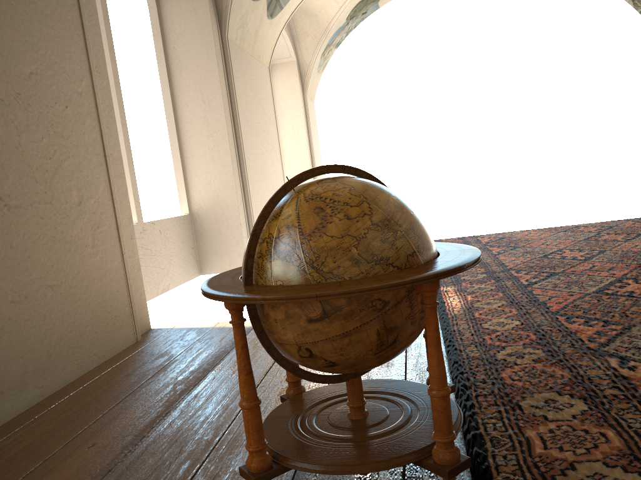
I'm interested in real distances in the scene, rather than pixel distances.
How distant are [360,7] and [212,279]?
54.1 ft

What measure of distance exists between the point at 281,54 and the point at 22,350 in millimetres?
14528

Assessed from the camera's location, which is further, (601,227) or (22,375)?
(601,227)

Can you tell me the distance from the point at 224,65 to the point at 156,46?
46.6 inches

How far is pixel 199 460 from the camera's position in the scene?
293 centimetres

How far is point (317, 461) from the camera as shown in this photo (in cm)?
227

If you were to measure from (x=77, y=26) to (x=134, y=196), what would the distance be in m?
3.10

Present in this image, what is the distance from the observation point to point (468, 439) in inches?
107

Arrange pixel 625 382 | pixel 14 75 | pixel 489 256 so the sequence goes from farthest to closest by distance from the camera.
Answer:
pixel 489 256
pixel 14 75
pixel 625 382

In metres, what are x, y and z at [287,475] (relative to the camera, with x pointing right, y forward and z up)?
(-0.16, 2.67, -1.08)

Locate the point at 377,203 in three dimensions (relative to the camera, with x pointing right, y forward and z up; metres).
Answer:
(0.24, 2.29, 0.20)

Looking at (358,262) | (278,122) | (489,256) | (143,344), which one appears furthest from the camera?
(278,122)

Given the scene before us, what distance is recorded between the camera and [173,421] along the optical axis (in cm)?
350

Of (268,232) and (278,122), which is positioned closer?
(268,232)

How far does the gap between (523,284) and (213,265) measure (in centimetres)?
587

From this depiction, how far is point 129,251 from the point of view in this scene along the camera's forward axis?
5.97m

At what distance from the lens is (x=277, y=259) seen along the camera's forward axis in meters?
2.23

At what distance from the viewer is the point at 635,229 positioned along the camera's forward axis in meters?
8.70

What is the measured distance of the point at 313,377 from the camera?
250 centimetres

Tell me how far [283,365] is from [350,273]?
22.1 inches

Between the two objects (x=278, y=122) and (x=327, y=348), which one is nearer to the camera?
(x=327, y=348)

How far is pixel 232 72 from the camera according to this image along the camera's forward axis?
10.0 meters

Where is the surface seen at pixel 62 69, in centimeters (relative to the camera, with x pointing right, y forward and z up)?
(-231, 498, 163)
